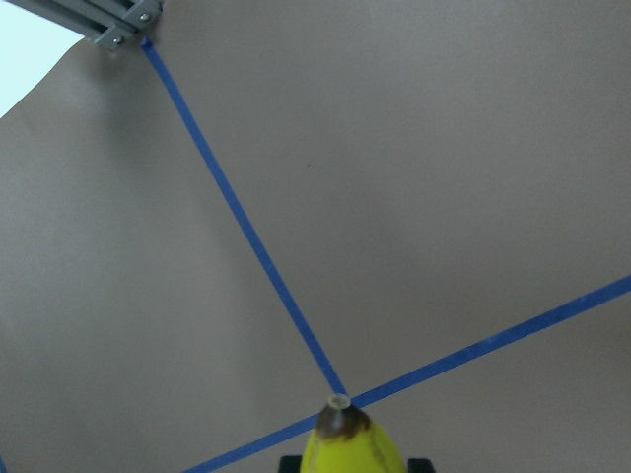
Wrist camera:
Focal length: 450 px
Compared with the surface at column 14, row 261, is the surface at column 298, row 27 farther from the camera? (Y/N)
N
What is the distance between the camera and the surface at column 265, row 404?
390 mm
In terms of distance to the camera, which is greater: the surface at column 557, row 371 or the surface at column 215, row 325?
the surface at column 215, row 325
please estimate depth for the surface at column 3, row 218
471 mm
